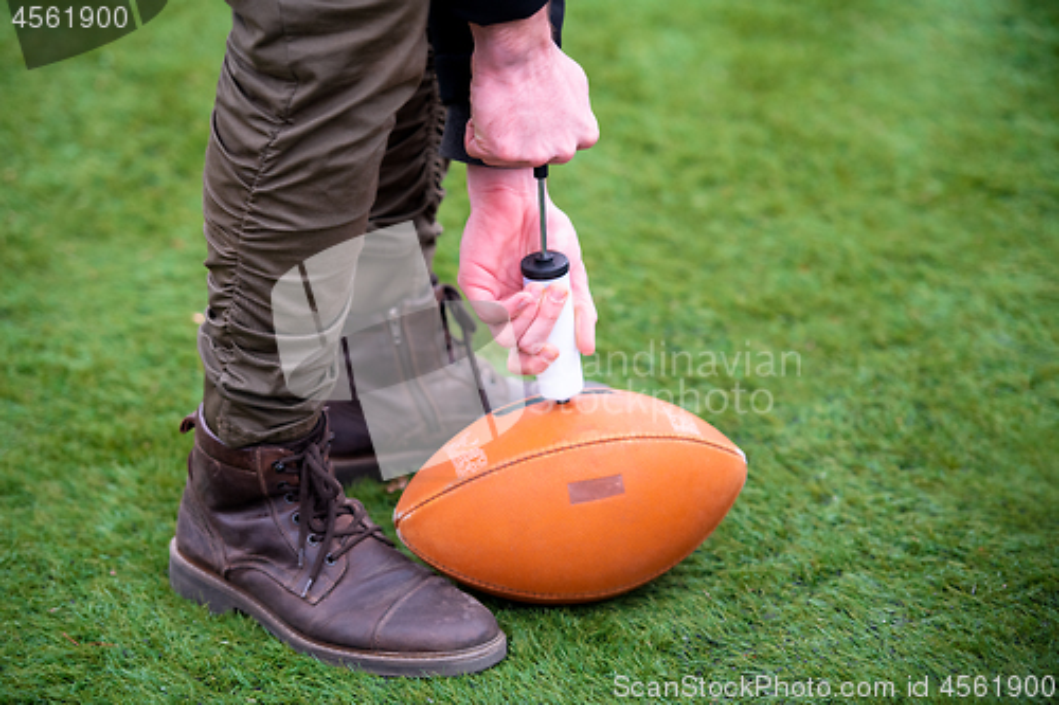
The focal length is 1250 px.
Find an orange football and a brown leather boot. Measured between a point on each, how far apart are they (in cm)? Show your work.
Orange football: at (572, 496), depth ≈ 95.7 cm
Brown leather boot: at (318, 564), depth ≈ 97.4 cm
Gap across the image ≈ 20.5 cm
Depth gap = 97.4 - 95.7 = 1.7 cm
Total distance = √(gap across the image² + depth gap²) = √(20.5² + 1.7²) = 20.6 cm
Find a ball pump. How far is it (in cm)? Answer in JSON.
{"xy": [564, 327], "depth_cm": 94.2}
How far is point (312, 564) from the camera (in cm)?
98.2
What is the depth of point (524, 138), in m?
0.891
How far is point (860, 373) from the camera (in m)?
1.310
